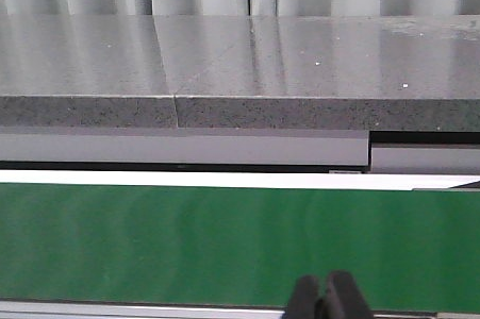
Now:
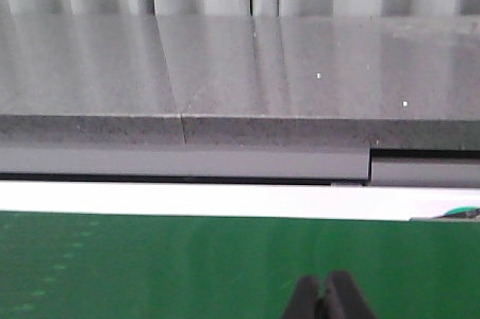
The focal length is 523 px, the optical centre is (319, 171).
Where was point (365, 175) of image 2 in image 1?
[365, 162]
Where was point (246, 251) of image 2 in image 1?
[239, 219]
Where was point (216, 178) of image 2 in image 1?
[211, 164]
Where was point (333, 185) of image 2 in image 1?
[331, 172]
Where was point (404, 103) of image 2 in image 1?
[404, 85]
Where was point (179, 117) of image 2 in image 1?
[172, 98]
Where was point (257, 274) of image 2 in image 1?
[250, 240]
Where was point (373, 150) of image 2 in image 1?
[372, 133]
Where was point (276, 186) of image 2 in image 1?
[272, 172]
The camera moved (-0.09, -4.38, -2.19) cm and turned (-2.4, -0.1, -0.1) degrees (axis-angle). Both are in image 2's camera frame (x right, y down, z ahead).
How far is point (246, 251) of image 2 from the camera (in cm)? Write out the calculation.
In image 1: (239, 219)
Lens distortion: small
With the camera's turn undone = (239, 219) rotated by (2.4, 0.1, 0.1) degrees = (240, 197)
Shift in y = 197 − 251 = -54 px
Pixels from centre = 197 − 171 = 26 px
Depth = (focal length × move down − pixels from centre × move ahead) ÷ shift = (523 × (-4.38) − 26 × (-2.19)) ÷ (-54) = (-2290.74 − (-56.94)) ÷ (-54) = -2233.8 ÷ (-54) = 41.4 cm
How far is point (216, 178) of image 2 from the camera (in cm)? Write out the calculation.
In image 1: (211, 164)
Lens distortion: small
With the camera's turn undone = (211, 164) rotated by (2.4, 0.1, 0.1) degrees = (212, 142)
Shift in y = 142 − 178 = -36 px
Pixels from centre = 142 − 171 = -29 px
Depth = (focal length × move down − pixels from centre × move ahead) ÷ shift = (523 × (-4.38) − (-29) × (-2.19)) ÷ (-36) = (-2290.74 − 63.51) ÷ (-36) = -2354.25 ÷ (-36) = 65.4 cm
